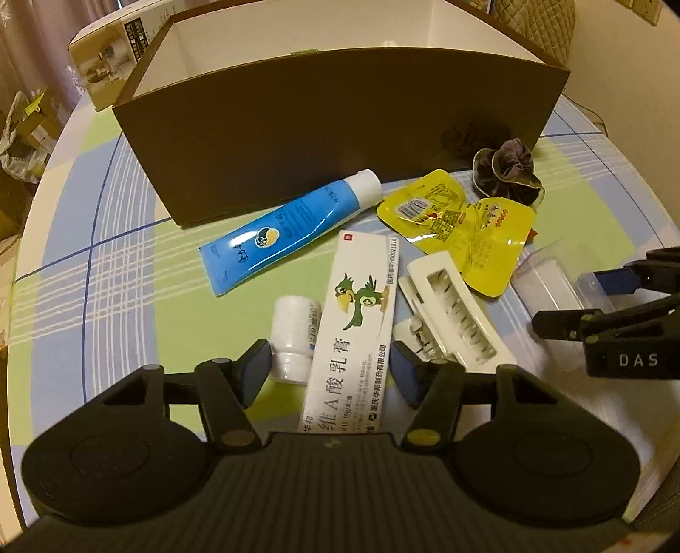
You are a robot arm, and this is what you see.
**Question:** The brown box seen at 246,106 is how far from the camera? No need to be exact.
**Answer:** 16cm.

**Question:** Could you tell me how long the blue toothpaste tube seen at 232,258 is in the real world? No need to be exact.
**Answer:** 14cm.

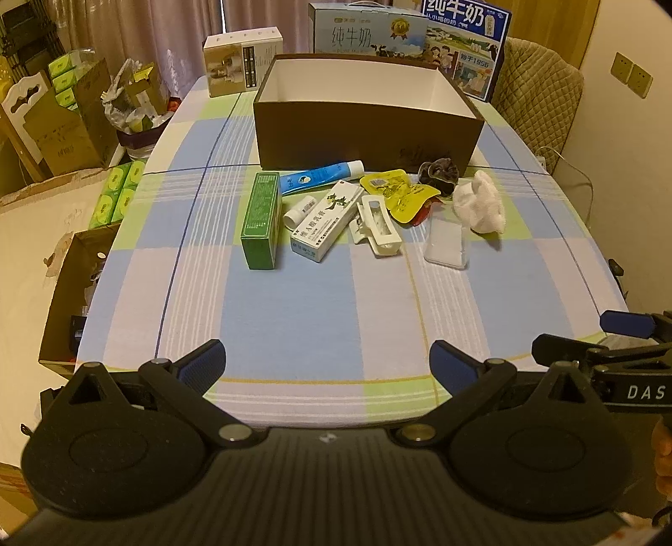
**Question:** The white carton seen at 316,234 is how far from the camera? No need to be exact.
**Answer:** 37cm.

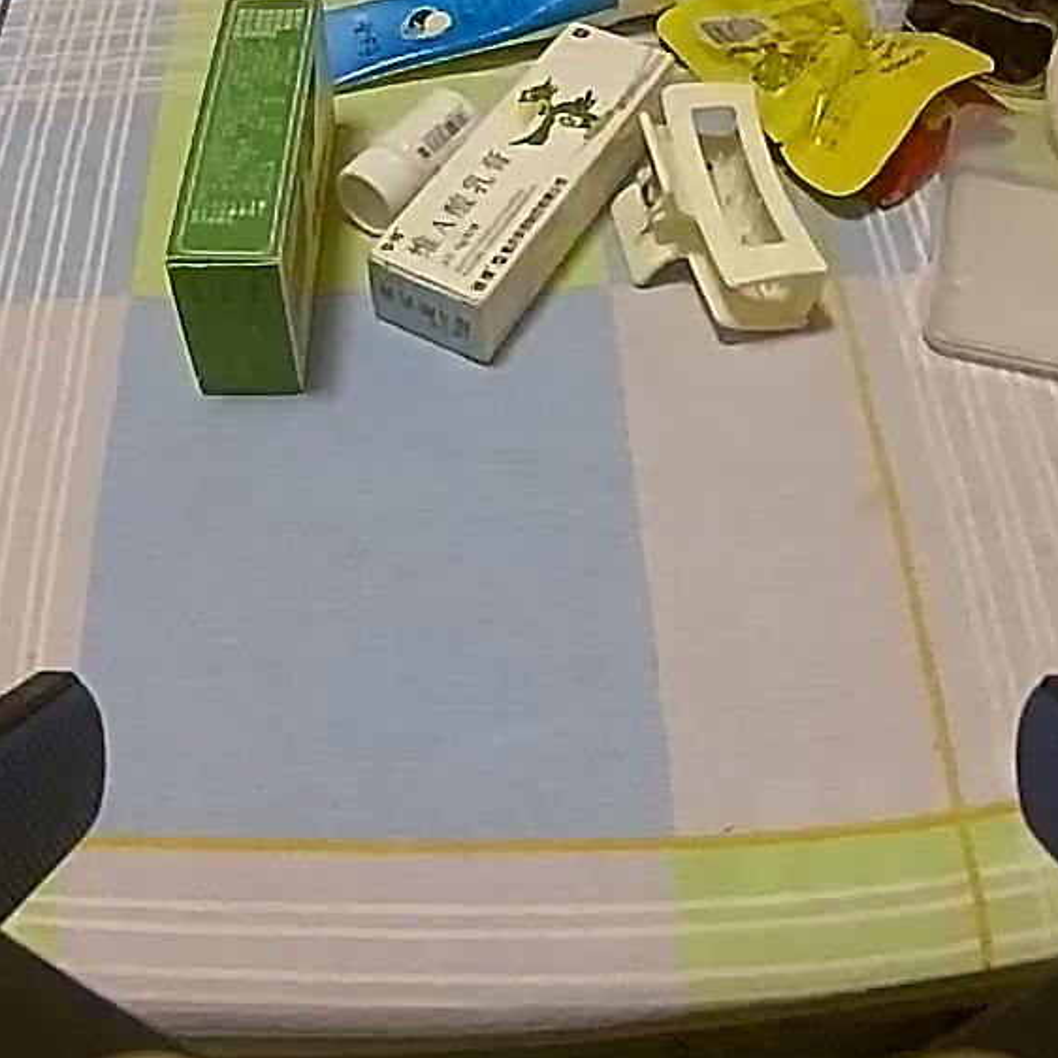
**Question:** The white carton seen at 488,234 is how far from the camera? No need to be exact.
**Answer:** 41cm.

